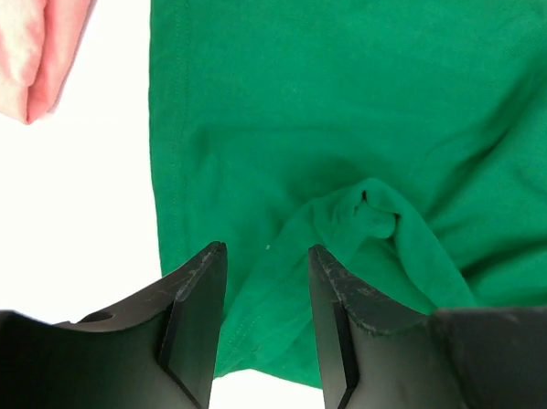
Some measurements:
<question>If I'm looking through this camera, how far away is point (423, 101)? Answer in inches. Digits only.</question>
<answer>7.4</answer>
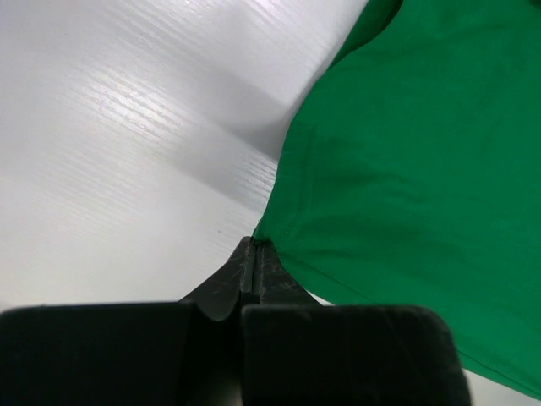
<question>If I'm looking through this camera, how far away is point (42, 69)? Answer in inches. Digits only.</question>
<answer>7.0</answer>
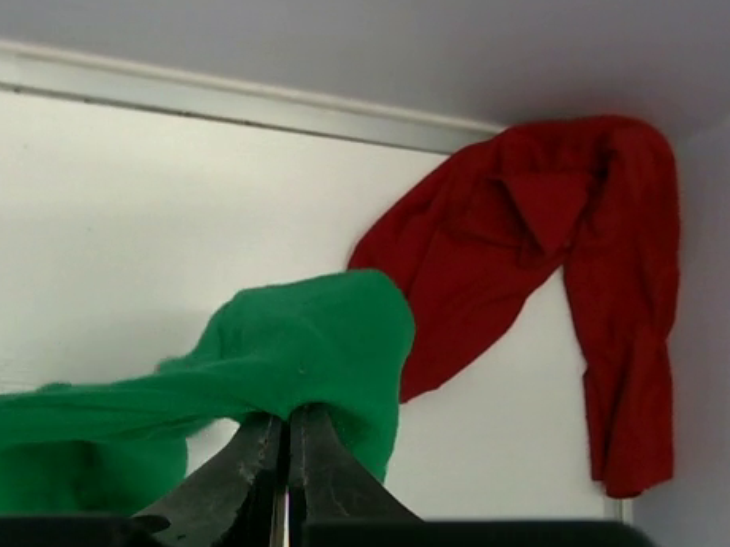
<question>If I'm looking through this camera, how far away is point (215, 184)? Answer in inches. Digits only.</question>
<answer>17.3</answer>
